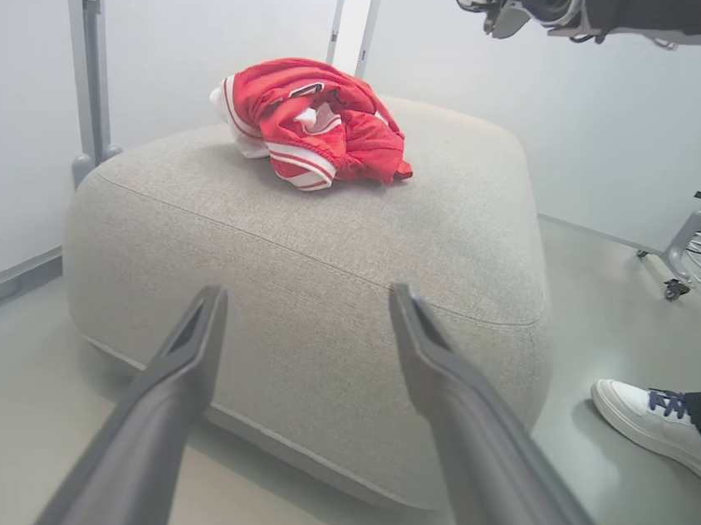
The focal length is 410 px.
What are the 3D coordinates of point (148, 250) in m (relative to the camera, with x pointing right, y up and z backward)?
(-0.201, 0.011, -0.388)

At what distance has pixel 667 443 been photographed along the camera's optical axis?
688 millimetres

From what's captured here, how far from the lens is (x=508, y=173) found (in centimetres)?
65.5

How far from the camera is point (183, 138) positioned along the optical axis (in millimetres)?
504

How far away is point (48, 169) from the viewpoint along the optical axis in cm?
61.0

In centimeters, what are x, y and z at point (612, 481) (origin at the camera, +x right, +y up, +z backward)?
(39.0, -32.7, -64.4)

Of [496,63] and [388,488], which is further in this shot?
[496,63]

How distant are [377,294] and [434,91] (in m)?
1.180

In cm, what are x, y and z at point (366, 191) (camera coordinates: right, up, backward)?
(1.7, 7.7, -44.1)

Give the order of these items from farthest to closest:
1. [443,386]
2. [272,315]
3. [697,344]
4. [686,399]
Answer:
[697,344] → [686,399] → [272,315] → [443,386]

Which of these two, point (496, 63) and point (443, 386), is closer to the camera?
point (443, 386)

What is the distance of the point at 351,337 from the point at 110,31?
2.167 feet

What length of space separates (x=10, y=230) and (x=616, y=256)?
1644 mm

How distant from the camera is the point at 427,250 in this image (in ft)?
1.251

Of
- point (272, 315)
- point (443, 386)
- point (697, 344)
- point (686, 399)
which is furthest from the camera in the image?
point (697, 344)

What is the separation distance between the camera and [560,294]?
1.086 metres

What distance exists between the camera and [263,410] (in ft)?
1.385

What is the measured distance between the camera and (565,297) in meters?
1.085

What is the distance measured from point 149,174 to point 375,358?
29.6cm

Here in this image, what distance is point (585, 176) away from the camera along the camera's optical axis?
50.72 inches

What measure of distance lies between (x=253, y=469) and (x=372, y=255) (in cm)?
33.4

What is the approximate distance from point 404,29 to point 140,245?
1237 millimetres

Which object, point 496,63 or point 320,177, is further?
point 496,63
